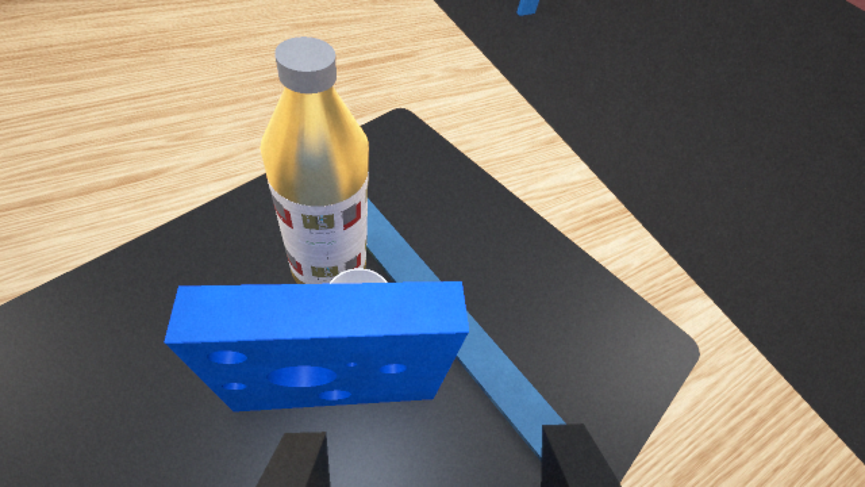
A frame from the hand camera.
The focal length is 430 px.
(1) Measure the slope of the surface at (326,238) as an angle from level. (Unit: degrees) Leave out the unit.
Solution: 90
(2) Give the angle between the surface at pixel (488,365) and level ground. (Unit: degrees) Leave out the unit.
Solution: 0
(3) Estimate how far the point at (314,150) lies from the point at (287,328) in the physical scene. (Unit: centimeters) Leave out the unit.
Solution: 9.9
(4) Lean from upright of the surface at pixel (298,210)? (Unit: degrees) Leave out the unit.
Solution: 0
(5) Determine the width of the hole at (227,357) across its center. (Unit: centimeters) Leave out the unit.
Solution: 1.9
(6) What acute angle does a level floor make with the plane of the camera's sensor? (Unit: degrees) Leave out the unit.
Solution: 35
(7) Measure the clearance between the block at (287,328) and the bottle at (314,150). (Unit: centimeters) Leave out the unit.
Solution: 6.1
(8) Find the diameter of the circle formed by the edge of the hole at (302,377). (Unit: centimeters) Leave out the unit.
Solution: 4.1
